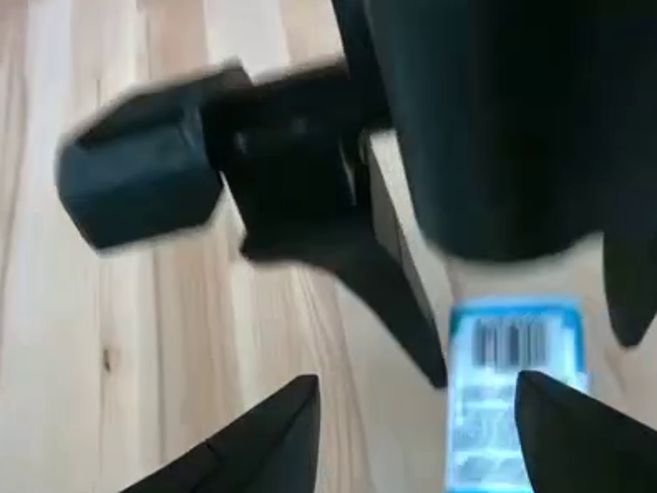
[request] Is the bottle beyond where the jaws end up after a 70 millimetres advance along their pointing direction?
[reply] no
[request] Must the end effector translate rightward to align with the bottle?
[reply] yes
